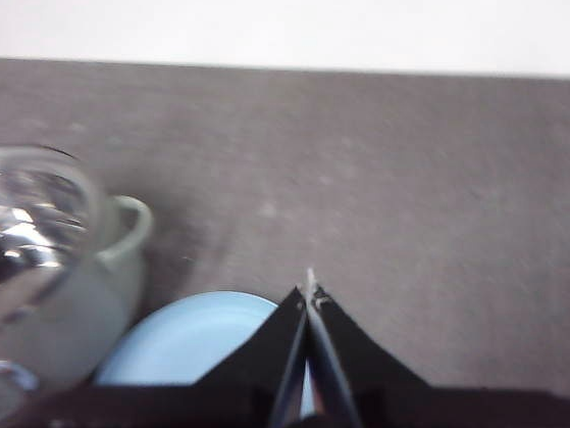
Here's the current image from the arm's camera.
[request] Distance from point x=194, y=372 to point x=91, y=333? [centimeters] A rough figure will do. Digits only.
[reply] 10
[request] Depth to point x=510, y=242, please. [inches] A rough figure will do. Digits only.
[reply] 20
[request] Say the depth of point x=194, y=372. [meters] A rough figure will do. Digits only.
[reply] 0.43
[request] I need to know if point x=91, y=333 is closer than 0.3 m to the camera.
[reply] no
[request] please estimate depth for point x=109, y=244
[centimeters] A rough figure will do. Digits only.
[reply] 40
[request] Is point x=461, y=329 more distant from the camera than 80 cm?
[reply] no
